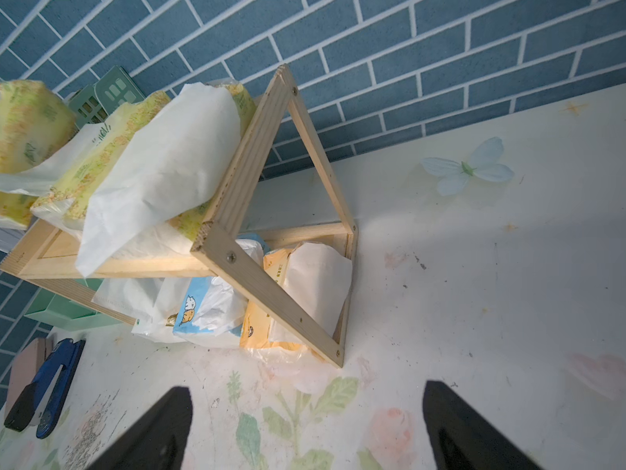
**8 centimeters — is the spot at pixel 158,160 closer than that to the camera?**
No

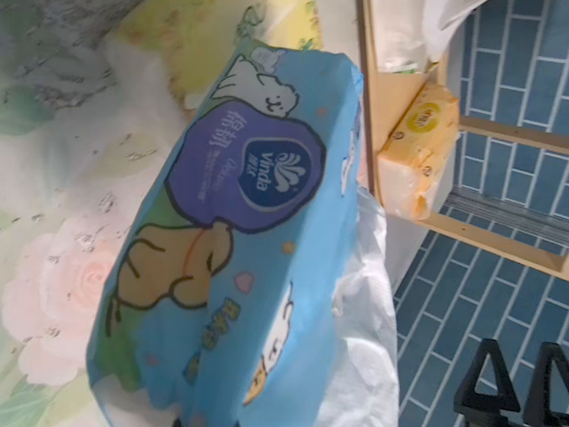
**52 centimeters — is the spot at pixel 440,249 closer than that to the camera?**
No

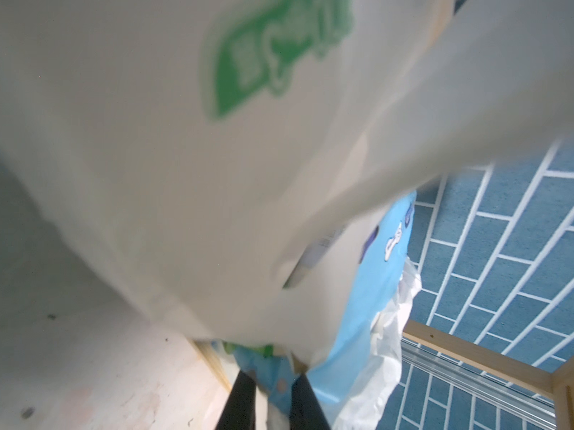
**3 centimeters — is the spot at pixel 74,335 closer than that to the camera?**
No

